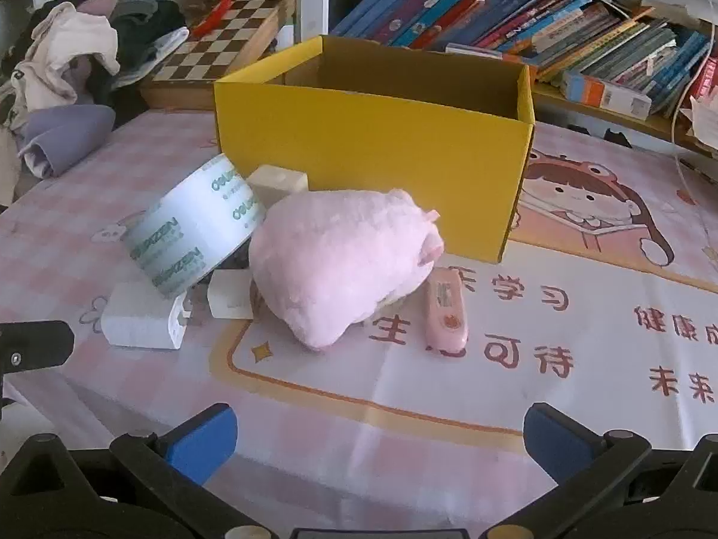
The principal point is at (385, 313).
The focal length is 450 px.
<question>Give the position of the pink plush toy in the camera frame (x right, y down, z forward), in cm.</question>
<answer>(-1.9, -2.2, 22.3)</answer>
